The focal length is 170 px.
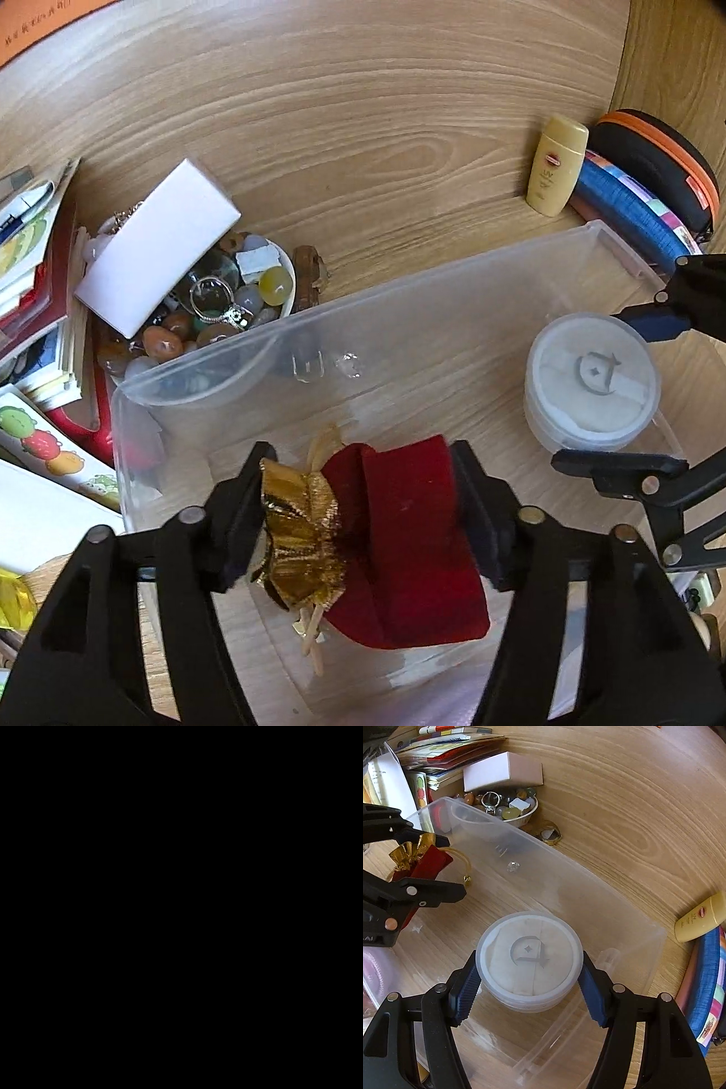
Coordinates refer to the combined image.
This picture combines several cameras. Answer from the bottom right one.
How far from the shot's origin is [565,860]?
0.12 m

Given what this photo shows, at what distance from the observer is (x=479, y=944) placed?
0.10 meters

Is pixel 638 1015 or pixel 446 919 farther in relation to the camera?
pixel 446 919

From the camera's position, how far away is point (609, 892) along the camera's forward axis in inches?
4.36

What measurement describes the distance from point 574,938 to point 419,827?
0.20m

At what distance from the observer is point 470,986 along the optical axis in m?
0.08

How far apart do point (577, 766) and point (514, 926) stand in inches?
7.51

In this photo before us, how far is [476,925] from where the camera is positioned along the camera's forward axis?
0.517 ft

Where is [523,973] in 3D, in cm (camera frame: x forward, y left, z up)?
(9.0, 1.1, -3.7)

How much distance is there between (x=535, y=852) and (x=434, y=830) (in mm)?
143

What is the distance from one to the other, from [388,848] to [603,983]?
1.068 feet

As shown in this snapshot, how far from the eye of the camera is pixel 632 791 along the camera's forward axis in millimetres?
141

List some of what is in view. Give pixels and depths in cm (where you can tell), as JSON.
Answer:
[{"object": "round white lidded jar", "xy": [530, 960], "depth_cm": 9.5}, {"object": "clear plastic bin", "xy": [587, 894]}]

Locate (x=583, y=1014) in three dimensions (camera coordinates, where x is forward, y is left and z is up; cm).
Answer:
(13.7, -3.9, -9.9)

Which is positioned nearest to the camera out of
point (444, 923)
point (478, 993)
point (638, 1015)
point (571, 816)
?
point (638, 1015)

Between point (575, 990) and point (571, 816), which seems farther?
point (571, 816)

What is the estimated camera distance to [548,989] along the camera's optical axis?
8.5 cm

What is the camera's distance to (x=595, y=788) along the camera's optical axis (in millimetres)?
162
